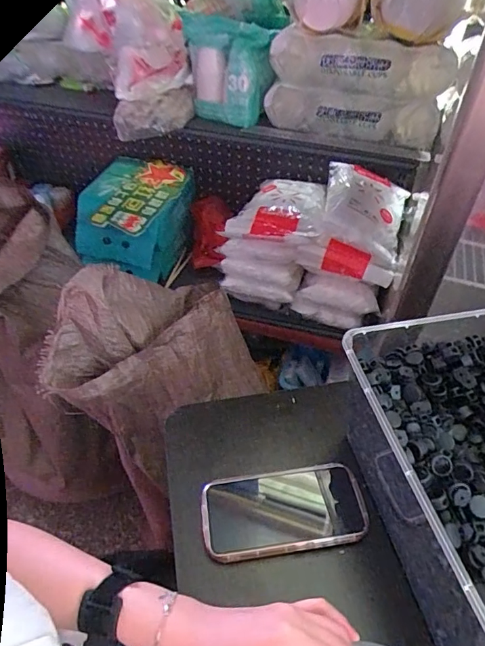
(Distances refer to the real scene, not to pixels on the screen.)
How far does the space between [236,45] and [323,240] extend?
1.229 feet

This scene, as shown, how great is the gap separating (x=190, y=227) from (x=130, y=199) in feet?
0.62

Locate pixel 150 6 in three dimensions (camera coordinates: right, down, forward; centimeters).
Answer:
(-16.7, -57.1, 81.5)

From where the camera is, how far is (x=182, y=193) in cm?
111.3

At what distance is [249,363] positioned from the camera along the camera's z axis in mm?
890

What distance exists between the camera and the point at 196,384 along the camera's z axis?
2.501 feet

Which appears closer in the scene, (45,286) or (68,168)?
(45,286)

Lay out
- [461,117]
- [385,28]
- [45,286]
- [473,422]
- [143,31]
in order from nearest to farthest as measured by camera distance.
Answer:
[473,422] → [461,117] → [385,28] → [143,31] → [45,286]

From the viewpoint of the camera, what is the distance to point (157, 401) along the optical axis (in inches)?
29.34

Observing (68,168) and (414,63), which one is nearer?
(414,63)

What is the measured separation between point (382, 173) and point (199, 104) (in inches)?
18.01

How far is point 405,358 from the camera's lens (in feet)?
1.50

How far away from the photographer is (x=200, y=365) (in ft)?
2.50

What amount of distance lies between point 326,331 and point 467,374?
585 mm

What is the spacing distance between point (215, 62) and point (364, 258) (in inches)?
17.48

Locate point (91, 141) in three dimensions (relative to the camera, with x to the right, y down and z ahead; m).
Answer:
(-0.399, -0.482, 1.197)

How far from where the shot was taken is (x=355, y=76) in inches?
27.47

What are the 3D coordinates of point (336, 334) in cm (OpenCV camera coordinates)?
(21.3, 2.7, 101.8)

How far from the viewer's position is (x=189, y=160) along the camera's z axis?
3.768 feet

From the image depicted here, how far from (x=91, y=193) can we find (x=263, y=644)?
1000 millimetres

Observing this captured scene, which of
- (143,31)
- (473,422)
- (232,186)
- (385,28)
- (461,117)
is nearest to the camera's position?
(473,422)

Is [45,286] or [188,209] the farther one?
[188,209]

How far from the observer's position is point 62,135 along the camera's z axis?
4.010 feet
